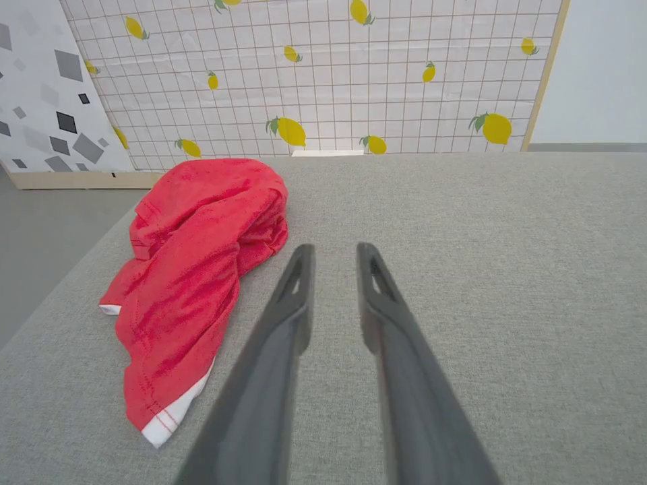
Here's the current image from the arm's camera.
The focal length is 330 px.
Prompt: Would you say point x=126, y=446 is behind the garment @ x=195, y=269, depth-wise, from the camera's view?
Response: No.

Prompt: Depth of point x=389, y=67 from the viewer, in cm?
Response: 86.1 cm.

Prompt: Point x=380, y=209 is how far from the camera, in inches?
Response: 14.7 in.

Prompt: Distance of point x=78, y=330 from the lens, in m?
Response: 0.282 m.

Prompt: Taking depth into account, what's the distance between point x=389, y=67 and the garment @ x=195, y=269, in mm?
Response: 818 mm.

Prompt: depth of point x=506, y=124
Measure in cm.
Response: 91.8 cm.

